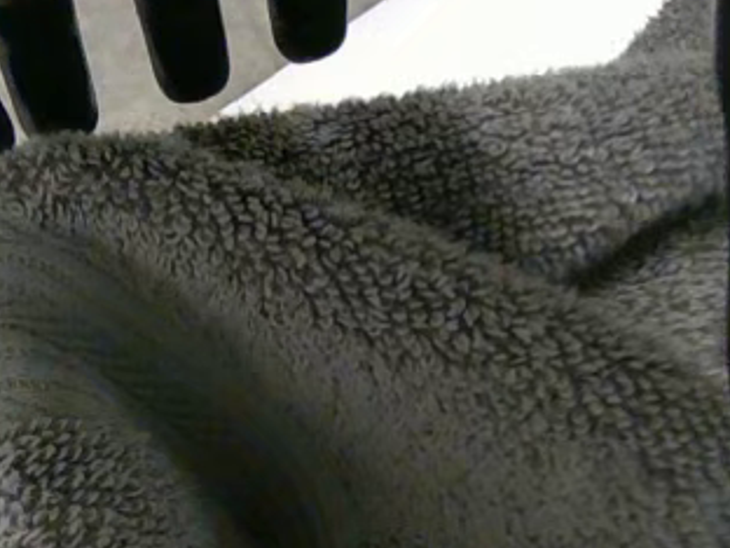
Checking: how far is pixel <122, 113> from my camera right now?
about 64.9 cm

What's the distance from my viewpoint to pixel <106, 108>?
about 64.5 cm

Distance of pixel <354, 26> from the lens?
about 66.8 cm

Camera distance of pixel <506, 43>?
about 54.5 cm

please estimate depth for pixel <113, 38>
about 63.4 cm

